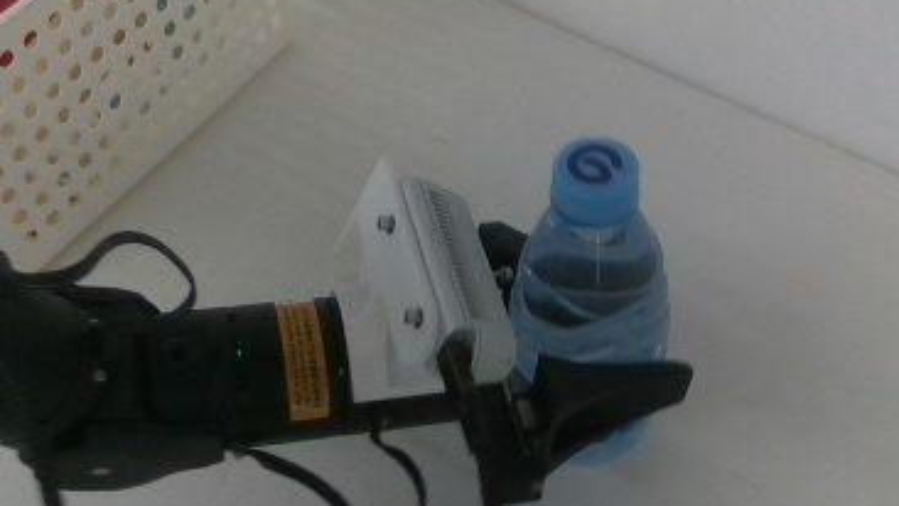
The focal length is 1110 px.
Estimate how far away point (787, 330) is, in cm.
55.1
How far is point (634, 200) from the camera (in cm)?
39.7
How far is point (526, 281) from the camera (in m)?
0.438
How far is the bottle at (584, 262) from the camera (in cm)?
42.7
